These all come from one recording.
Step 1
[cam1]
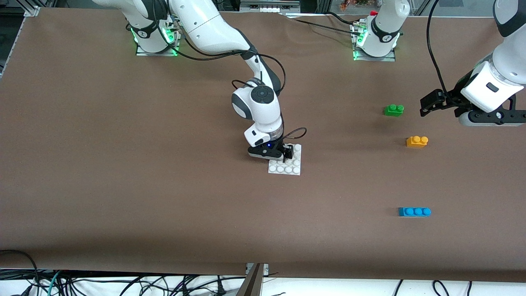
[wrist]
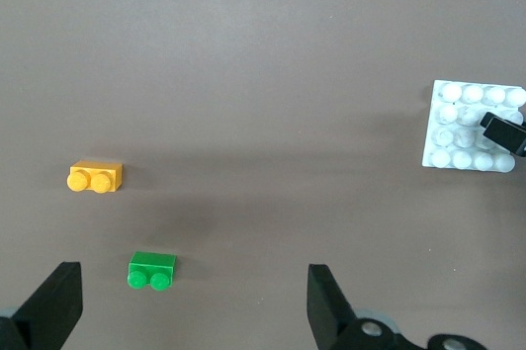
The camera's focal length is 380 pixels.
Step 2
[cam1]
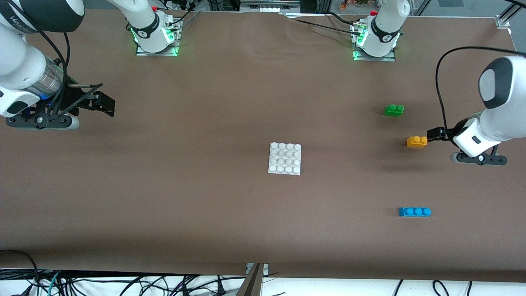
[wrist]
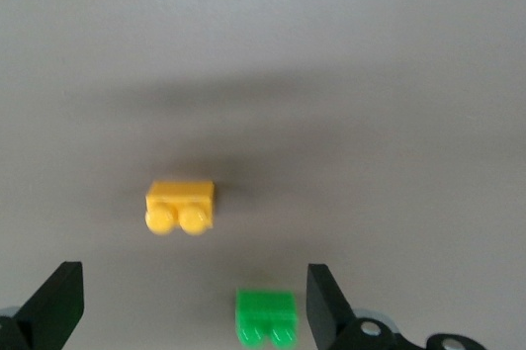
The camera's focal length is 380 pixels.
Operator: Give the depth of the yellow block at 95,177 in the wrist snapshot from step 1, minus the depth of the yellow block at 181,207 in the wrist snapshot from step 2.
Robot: 6 inches
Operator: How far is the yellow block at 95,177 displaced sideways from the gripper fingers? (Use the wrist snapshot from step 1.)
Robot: 6 inches to the left
